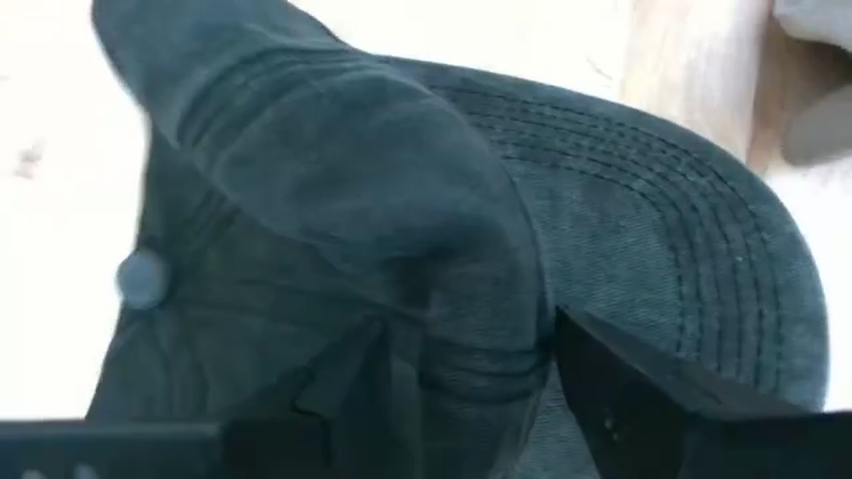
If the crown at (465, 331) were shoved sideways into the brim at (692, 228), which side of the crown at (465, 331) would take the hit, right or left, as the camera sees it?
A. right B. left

A

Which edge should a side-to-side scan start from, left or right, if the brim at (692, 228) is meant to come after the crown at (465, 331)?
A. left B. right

A

